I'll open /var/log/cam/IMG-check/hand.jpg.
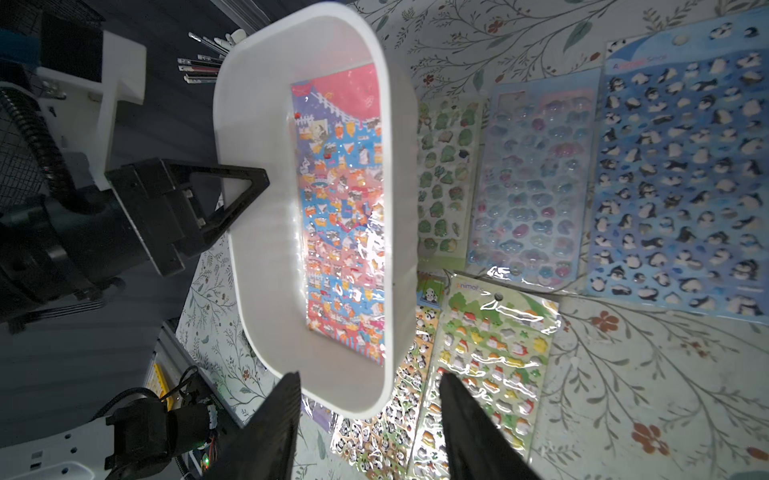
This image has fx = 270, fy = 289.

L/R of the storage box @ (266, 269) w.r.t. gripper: left
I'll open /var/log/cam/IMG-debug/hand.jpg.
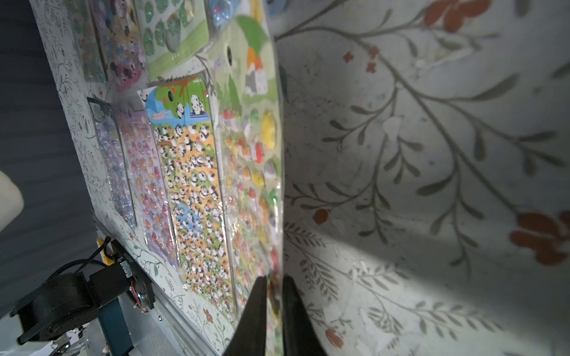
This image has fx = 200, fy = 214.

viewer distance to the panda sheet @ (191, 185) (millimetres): 194
